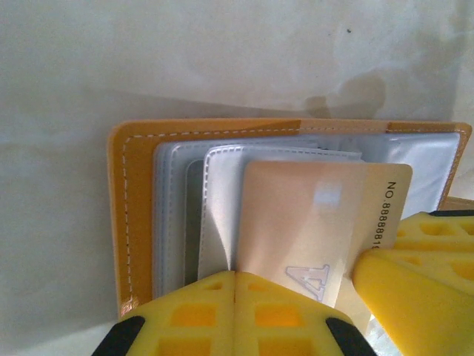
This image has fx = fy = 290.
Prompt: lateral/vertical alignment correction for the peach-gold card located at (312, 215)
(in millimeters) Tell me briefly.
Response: 23mm to the right and 25mm up, then it's aligned.

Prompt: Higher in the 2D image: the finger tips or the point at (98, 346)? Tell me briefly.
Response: In the 2D image, the finger tips appear higher than the point at (98, 346).

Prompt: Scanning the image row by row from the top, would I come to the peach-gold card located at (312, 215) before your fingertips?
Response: Yes.

